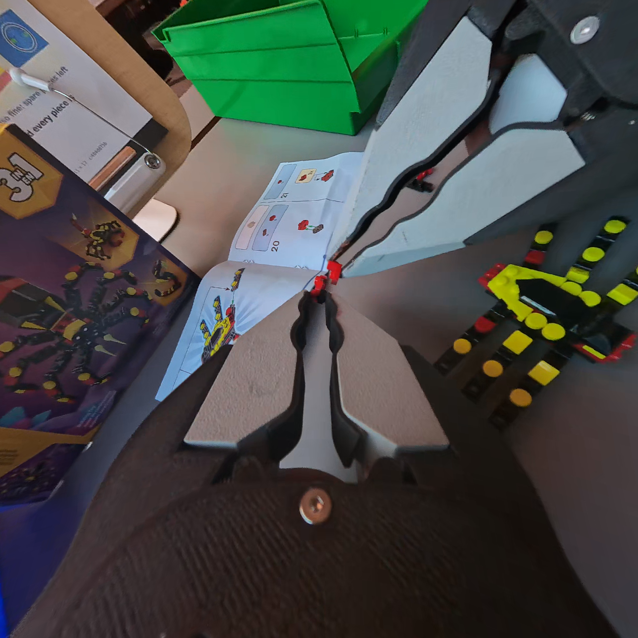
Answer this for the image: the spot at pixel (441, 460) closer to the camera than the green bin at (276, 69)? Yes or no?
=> Yes
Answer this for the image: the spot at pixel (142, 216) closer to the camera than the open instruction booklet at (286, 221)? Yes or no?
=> No
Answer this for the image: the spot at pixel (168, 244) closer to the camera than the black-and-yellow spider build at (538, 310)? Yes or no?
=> No
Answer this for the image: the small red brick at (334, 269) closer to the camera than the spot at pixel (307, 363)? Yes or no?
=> Yes
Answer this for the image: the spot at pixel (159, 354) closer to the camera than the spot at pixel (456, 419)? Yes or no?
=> No
